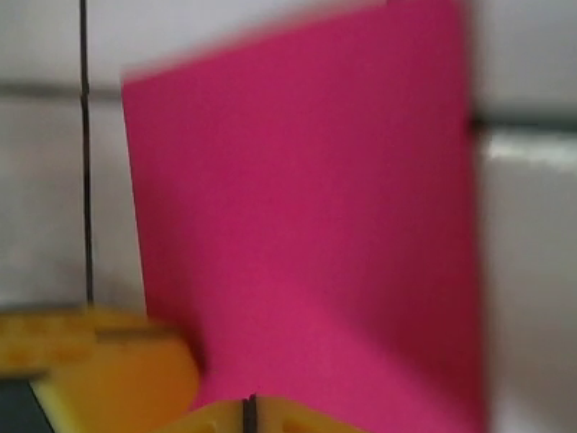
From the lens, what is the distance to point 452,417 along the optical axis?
0.340 feet

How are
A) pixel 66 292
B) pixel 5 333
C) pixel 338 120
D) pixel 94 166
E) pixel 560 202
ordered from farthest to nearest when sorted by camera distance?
1. pixel 66 292
2. pixel 94 166
3. pixel 5 333
4. pixel 338 120
5. pixel 560 202

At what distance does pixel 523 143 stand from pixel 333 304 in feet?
0.16

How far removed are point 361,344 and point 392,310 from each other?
11 millimetres

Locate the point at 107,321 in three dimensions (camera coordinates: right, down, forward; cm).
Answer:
(-4.9, 2.8, 14.9)

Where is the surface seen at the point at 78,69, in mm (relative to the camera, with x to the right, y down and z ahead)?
(-62, -43, 163)

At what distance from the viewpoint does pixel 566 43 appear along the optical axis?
0.09m

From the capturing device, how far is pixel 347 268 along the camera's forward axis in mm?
113

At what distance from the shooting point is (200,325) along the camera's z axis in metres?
0.14

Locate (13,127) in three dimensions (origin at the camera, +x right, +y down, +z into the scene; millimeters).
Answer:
(-97, -32, 194)

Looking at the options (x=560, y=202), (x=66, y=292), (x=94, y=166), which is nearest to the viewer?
(x=560, y=202)

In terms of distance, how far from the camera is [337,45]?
0.11m

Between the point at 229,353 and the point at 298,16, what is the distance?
0.08 m

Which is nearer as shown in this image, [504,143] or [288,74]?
[504,143]

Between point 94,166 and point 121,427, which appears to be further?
point 94,166

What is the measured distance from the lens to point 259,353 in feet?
0.43

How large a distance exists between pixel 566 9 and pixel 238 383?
0.10 m

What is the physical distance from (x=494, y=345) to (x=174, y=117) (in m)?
0.09

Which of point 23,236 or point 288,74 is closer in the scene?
point 288,74

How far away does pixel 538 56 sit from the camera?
87 millimetres

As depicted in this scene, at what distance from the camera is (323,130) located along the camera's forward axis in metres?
0.11

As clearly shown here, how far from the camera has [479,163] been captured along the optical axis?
0.310ft

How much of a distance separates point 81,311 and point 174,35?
3.16 inches
